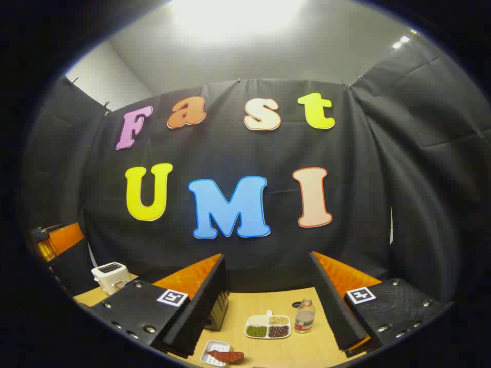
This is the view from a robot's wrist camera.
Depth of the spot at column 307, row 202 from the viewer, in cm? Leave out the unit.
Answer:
66.3
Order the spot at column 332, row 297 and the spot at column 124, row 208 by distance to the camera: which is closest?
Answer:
spot at column 332, row 297
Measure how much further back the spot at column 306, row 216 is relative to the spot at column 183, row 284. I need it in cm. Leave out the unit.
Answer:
57.1
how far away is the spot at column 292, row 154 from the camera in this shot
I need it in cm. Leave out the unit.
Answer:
69.4
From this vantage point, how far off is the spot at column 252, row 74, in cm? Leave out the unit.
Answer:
86.8
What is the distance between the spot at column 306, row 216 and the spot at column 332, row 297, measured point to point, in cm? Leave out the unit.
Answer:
63.6
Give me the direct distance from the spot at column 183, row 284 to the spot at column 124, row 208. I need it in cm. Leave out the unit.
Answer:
87.1
